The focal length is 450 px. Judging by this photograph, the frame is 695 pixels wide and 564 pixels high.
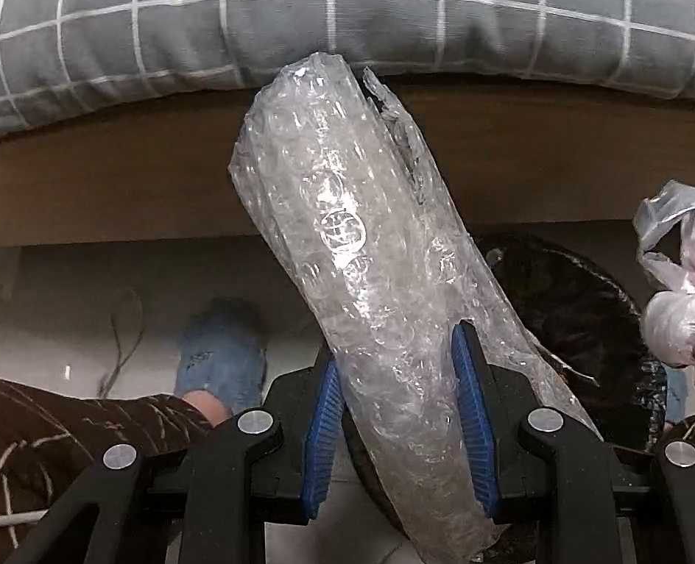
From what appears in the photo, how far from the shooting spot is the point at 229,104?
0.23 metres

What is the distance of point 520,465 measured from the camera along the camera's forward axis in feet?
0.23

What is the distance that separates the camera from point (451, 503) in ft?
0.35

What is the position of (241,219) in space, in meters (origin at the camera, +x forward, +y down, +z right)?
(0.365, -0.050, -0.088)

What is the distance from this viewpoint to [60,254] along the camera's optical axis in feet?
2.25

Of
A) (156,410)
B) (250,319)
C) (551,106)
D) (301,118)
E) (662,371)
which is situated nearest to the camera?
(301,118)

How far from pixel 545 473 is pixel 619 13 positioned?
21.0cm

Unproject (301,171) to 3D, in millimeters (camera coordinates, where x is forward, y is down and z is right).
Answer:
(110, -27, -12)

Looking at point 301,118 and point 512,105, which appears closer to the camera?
point 301,118

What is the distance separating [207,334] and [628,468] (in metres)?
0.56

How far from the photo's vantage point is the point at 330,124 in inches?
4.45

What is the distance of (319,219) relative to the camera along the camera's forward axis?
109 mm

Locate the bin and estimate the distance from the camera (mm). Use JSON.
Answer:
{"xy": [579, 323], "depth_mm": 402}

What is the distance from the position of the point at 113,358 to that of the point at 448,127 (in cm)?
59.7

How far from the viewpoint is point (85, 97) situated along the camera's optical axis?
0.20 meters

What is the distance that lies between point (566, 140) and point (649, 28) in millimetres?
109

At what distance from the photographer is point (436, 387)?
0.340ft

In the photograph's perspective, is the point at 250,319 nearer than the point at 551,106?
No
